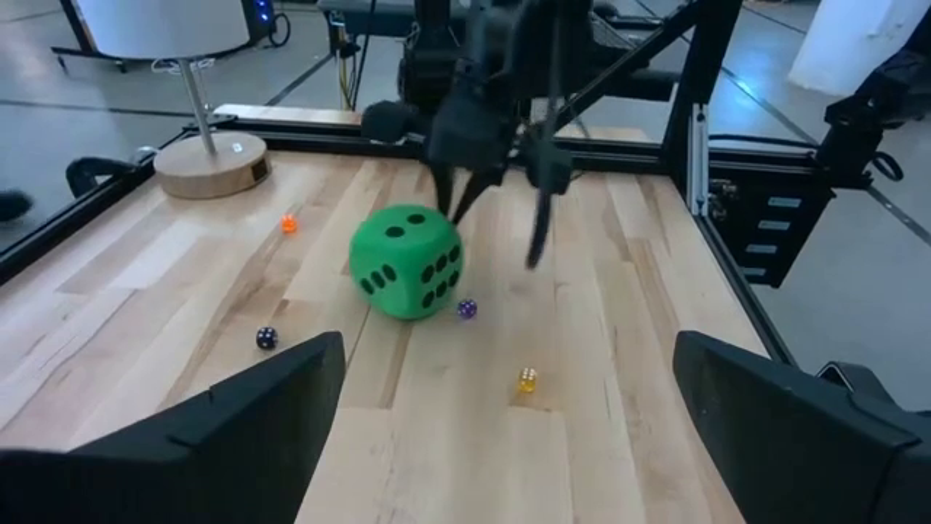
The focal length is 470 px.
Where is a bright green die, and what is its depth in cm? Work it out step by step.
Position in the image: (405, 248)
Edges: (405, 205), (405, 318)
Span in pixels = 318 − 205 = 113 px
Actual span ≈ 9.9 cm
Depth = focal length × actual span ÷ span in pixels = 470 × 9.9 ÷ 113 = 41.2 cm
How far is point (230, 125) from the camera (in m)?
0.76
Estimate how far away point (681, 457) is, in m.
0.33
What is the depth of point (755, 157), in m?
0.71
